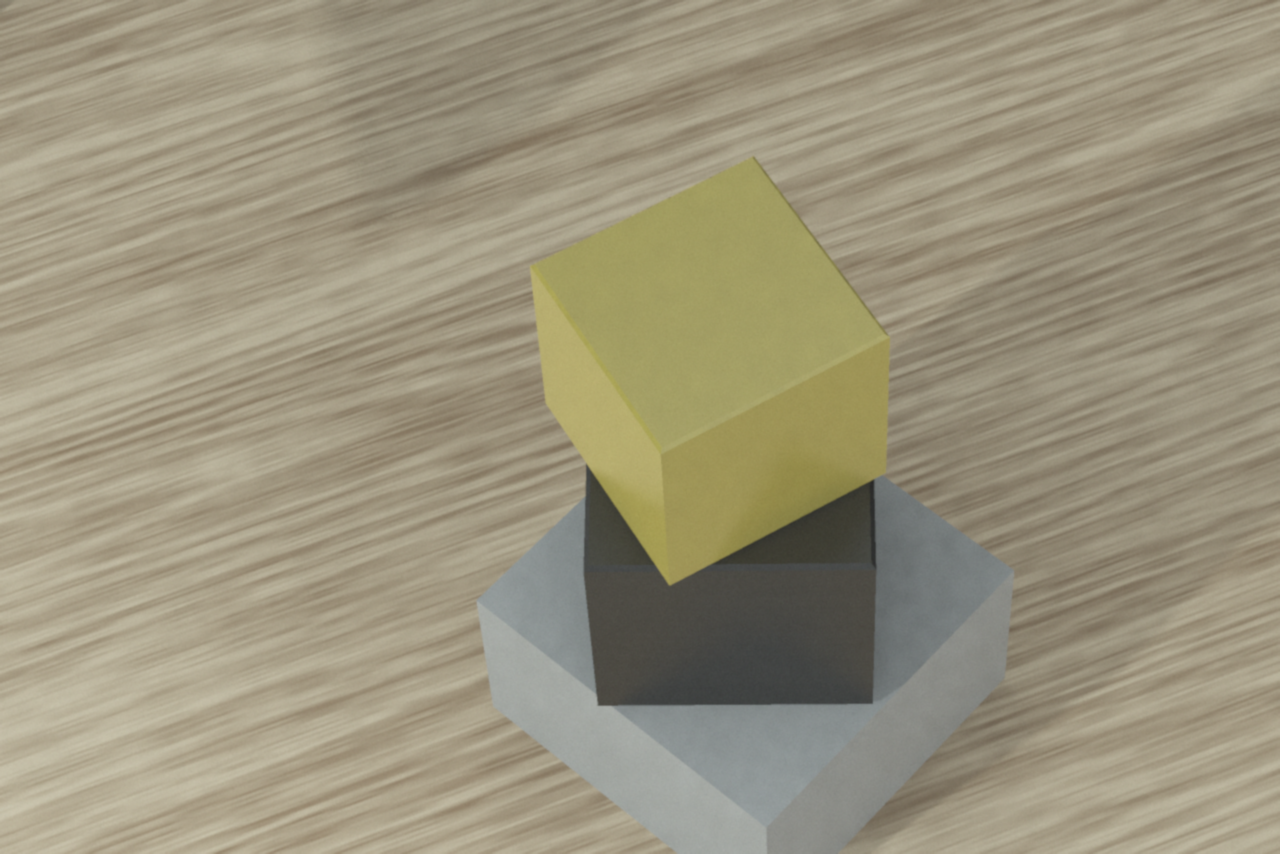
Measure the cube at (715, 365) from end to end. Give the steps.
True span ≈ 5.1 cm
Opposite edges: (636, 213), (795, 519)
Span in pixels = √((795 − 636)² + (519 − 213)²) = 345 px
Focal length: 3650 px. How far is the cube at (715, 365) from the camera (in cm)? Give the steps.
Distance from the camera = focal length × true span / span in pixels = 3650 × 5.1 / 345 = 54.0 cm
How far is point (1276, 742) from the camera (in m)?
0.604
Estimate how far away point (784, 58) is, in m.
0.685
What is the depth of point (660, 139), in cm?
67.6
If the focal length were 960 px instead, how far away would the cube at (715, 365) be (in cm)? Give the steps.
Distance from the camera = focal length × true span / span in pixels = 960 × 5.1 / 345 = 14.2 cm
